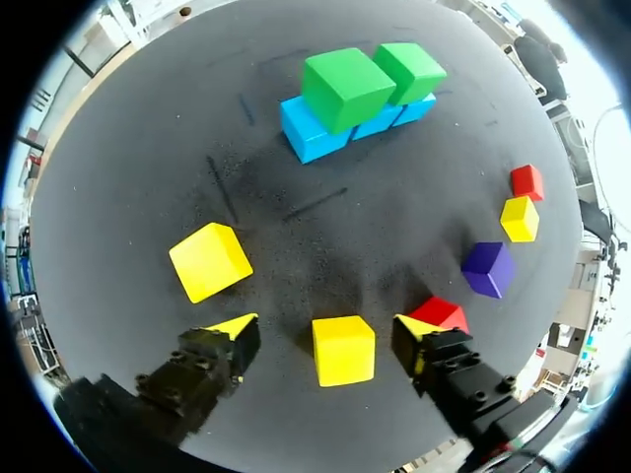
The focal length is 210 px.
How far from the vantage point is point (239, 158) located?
0.117 m

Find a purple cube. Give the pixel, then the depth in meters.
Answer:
[488,269], 0.107 meters

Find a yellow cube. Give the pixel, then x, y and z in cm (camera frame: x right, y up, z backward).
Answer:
[344, 349], at (0.9, -5.2, -9.0)

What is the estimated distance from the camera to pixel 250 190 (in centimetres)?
11.7

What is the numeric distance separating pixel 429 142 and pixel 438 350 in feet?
0.469

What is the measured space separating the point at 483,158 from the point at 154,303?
0.984 feet

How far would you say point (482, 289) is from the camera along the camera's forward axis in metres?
0.121

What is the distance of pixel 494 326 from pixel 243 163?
256mm

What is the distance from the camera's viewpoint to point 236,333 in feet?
0.263

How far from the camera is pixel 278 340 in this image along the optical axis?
117 millimetres

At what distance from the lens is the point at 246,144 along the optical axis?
117 mm

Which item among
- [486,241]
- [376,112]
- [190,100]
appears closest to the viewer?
[376,112]

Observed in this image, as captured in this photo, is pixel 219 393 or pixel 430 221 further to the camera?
pixel 430 221

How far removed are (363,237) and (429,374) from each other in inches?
3.36

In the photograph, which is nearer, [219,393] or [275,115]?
[219,393]

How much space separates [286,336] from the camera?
0.118 meters

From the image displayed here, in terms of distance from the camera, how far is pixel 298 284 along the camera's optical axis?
12.0cm

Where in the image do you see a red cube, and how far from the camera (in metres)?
(439, 313), 0.108 metres

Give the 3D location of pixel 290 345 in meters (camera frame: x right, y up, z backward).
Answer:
(-0.022, -0.066, -0.118)

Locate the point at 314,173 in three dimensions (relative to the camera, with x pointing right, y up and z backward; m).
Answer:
(-0.007, 0.041, -0.122)
